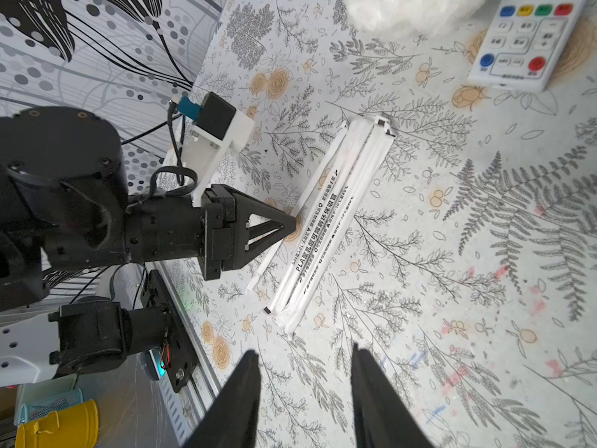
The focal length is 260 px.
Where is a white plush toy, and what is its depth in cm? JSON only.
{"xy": [399, 8], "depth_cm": 19.3}
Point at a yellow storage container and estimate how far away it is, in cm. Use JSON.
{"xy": [69, 427], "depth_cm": 54.9}
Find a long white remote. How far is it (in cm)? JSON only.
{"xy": [539, 10], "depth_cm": 17.7}
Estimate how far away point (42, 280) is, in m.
0.19
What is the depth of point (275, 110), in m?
0.35
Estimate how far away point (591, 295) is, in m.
0.16
